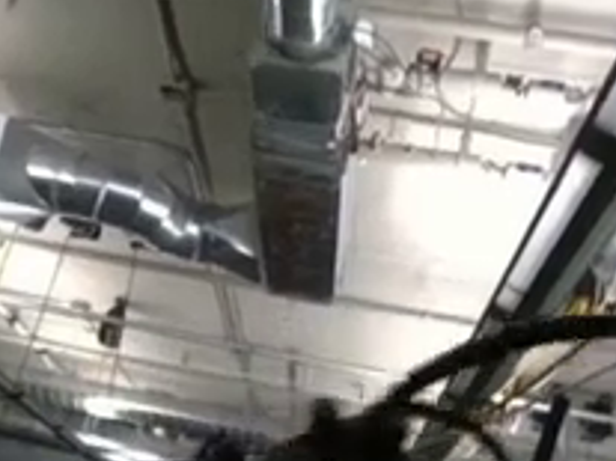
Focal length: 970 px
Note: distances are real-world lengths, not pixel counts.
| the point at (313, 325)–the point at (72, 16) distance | 2.17 m. |
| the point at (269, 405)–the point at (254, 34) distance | 2.74 m. |
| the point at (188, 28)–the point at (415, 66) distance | 0.67 m. |
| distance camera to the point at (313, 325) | 4.65 m. |
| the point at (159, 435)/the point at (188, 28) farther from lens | The point at (159, 435). |
